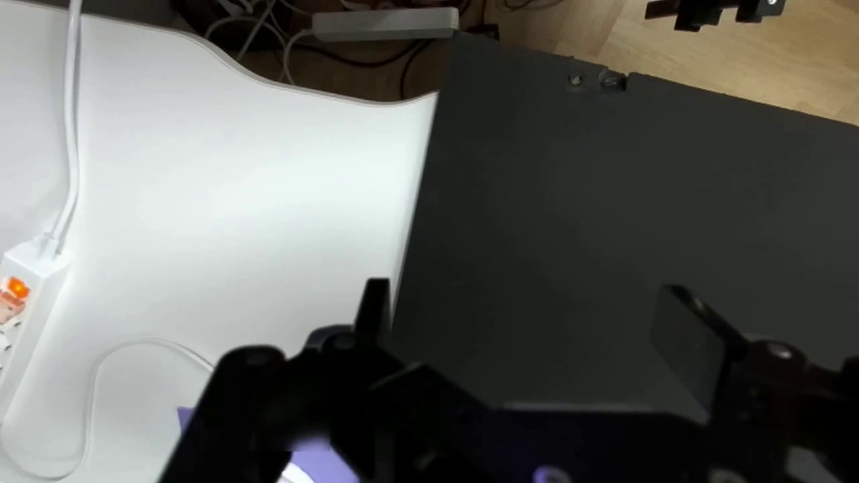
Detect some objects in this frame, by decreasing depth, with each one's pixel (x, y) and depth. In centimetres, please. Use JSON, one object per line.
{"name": "black plastic part", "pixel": [491, 31], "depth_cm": 115.3}
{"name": "white power strip", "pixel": [438, 22], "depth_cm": 107.2}
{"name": "white cable", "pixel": [192, 355], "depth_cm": 61.1}

